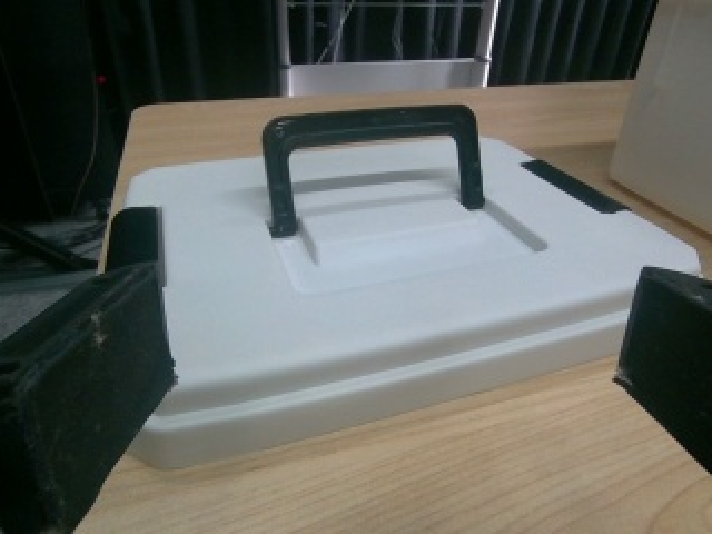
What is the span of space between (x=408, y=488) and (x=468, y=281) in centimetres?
7.9

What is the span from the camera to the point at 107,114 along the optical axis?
1307mm

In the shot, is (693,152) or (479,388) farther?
(693,152)

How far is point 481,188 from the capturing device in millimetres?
245

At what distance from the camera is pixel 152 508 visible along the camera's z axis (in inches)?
5.27

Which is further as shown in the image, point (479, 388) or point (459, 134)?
point (459, 134)

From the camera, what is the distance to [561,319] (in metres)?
0.180

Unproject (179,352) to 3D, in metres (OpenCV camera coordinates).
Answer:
(-0.055, 0.027, 0.150)

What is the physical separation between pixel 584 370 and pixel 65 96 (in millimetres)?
1389

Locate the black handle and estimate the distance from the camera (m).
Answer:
[368, 125], 0.219 m

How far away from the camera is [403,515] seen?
13.5cm

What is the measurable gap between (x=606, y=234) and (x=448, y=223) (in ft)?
0.233

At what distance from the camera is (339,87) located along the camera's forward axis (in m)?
1.818

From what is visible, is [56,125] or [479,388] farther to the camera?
[56,125]

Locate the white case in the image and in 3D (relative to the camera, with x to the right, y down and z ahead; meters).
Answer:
(379, 290), at (0.009, 0.009, 0.180)

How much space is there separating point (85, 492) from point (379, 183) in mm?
209

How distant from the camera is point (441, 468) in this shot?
0.147 m

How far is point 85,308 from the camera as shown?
0.239 feet

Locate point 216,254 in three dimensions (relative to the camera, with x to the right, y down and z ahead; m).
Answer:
(-0.057, -0.005, 0.197)
